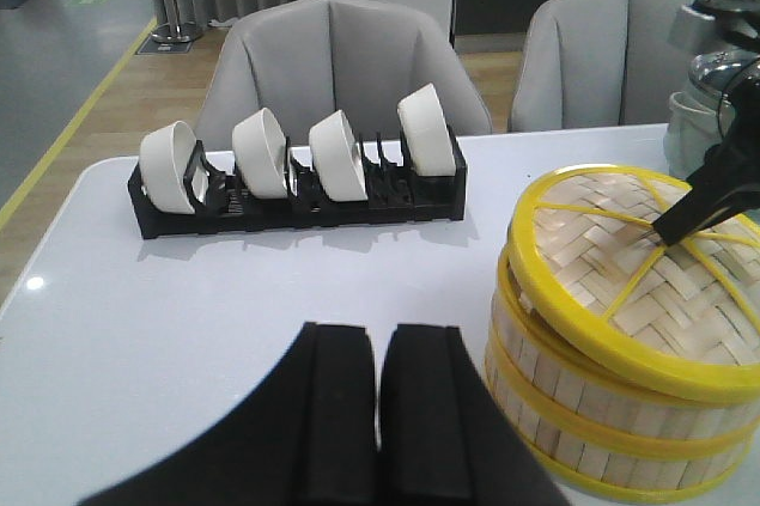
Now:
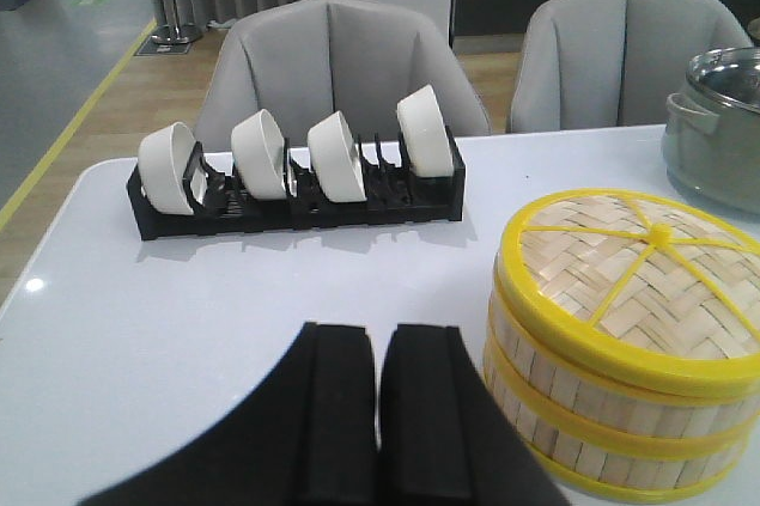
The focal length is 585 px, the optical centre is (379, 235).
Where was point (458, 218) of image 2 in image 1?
[460, 217]
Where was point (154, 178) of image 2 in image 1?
[155, 177]
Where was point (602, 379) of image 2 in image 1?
[606, 380]
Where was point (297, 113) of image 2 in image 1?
[298, 111]
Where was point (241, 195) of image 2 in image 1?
[242, 194]
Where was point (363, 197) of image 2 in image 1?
[364, 196]
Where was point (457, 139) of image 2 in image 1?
[459, 138]
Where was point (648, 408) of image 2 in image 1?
[651, 409]
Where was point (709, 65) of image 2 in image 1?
[711, 64]
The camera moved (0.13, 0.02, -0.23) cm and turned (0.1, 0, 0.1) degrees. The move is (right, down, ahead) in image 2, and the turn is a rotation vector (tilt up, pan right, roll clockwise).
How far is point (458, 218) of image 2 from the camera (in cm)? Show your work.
Match in image 1: (460, 217)
Lens distortion: small
With the camera's turn undone = (460, 217) rotated by (-0.1, 0, -0.1) degrees = (460, 218)
Disparity in x = 460 − 458 = 2 px, too small to triangulate
Depth by eye ≈ 74.2 cm
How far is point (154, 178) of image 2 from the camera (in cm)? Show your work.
Match in image 1: (155, 177)
Lens distortion: small
With the camera's turn undone = (155, 177) rotated by (-0.1, 0, -0.1) degrees = (155, 178)
Disparity in x = 155 − 154 = 1 px, too small to triangulate
Depth by eye ≈ 68.2 cm
